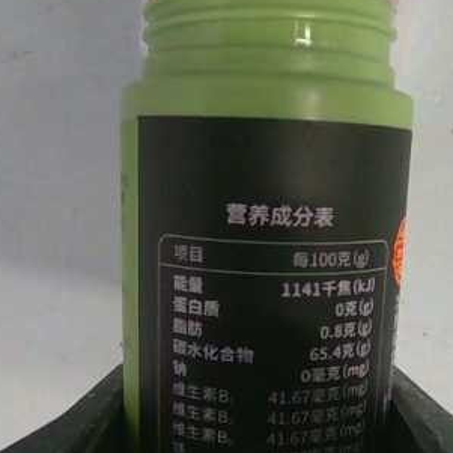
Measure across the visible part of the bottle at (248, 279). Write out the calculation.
Physical size: about 4.4 cm
Opposite edges: (124, 279), (401, 279)
Size in pixels = 401 - 124 = 277 px
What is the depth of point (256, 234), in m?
0.09
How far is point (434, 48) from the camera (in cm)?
14.6
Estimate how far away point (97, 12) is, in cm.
17.2
